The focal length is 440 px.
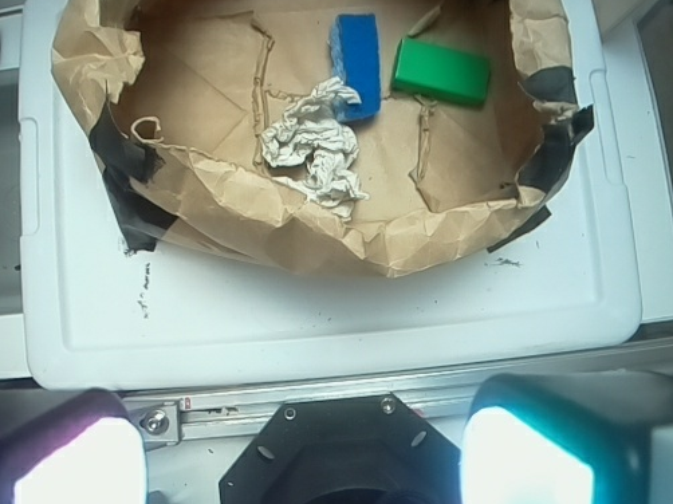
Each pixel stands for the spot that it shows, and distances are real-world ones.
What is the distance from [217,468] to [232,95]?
250mm

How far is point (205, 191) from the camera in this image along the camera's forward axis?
18.5 centimetres

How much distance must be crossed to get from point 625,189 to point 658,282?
0.068m

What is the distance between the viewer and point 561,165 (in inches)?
7.64

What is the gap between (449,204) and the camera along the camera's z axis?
0.294 metres

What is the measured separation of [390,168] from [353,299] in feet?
0.296

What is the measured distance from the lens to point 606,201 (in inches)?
12.31

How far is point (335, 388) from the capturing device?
0.938ft

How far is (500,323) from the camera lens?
11.80 inches

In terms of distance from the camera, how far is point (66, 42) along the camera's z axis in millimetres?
194

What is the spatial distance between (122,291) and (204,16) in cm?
20.1

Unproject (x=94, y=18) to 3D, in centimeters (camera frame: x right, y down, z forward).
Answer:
(-11.3, -11.1, 19.3)

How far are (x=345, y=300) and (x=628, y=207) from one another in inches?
8.13

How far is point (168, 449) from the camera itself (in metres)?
0.273

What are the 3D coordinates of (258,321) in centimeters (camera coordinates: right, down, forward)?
(-5.1, 4.5, 28.6)

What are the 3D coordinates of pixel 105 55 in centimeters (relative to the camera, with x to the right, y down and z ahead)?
(-10.9, -9.4, 19.6)

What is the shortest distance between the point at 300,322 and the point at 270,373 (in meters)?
0.039

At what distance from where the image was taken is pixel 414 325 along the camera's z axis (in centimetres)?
29.5
